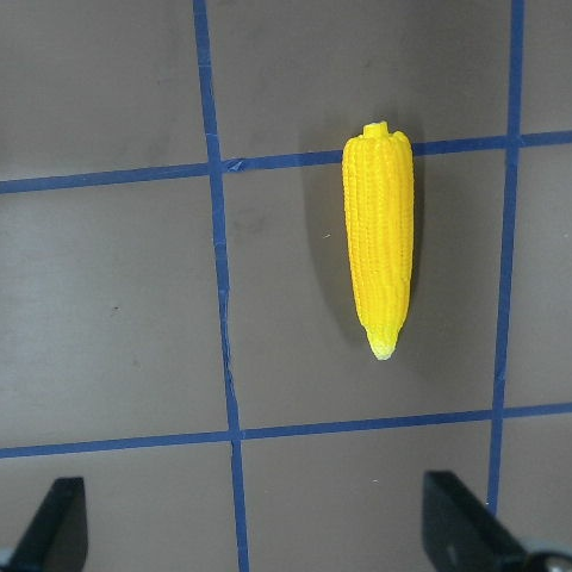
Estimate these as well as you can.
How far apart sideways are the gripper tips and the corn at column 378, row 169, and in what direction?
11 cm to the right.
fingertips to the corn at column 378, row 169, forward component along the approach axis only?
25 cm.
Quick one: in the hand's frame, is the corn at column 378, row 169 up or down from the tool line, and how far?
12 cm up.
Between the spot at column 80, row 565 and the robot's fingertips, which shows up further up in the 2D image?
The robot's fingertips.
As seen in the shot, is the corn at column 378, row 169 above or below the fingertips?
Above.
